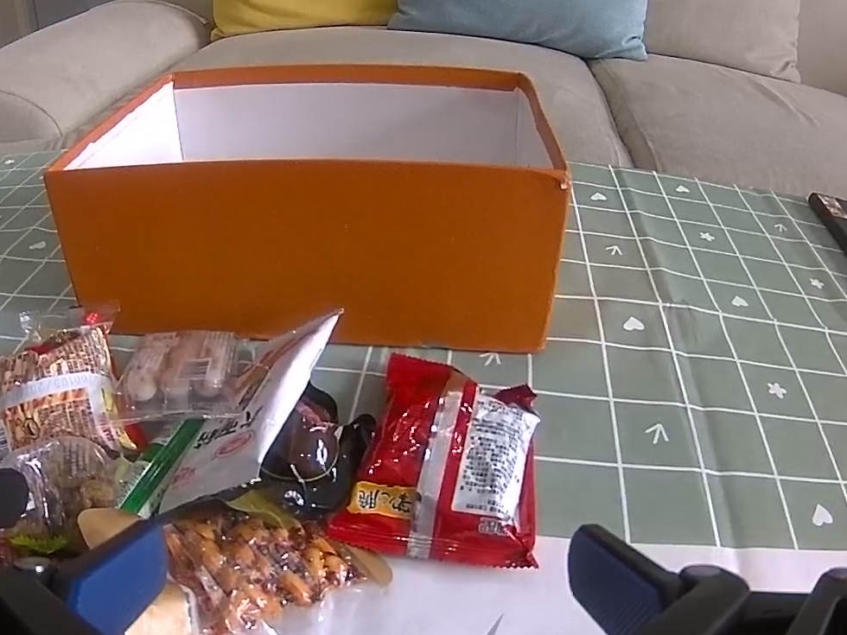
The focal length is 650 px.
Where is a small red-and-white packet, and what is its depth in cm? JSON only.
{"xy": [444, 485], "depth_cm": 27.5}
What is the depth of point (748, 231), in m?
0.50
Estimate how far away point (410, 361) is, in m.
0.35
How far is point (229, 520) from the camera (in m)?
0.26
